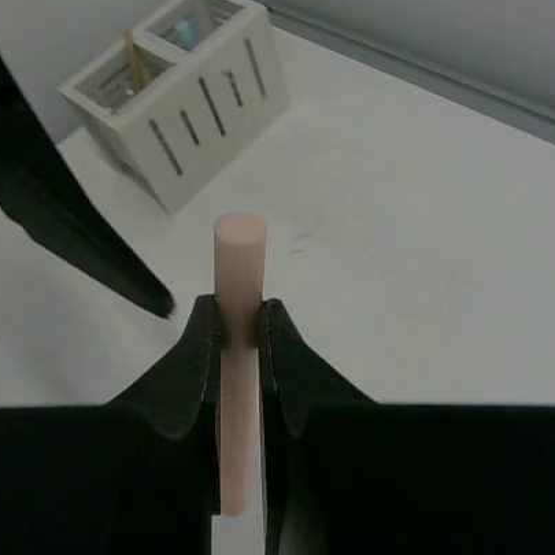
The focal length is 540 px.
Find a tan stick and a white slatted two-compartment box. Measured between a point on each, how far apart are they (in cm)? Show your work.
Tan stick: pixel (130, 55), depth: about 53.1 cm
White slatted two-compartment box: pixel (195, 110), depth: about 51.3 cm
Gap across the image: about 8.8 cm
Depth gap = 53.1 - 51.3 = 1.8 cm
Total distance = sqrt(gap across the image^2 + depth gap^2) = sqrt(8.8^2 + 1.8^2) = 9.0 cm
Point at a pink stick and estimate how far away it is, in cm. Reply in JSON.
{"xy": [240, 261], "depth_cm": 12.2}
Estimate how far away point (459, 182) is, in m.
0.490
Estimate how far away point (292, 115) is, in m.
0.601
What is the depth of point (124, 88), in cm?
55.2
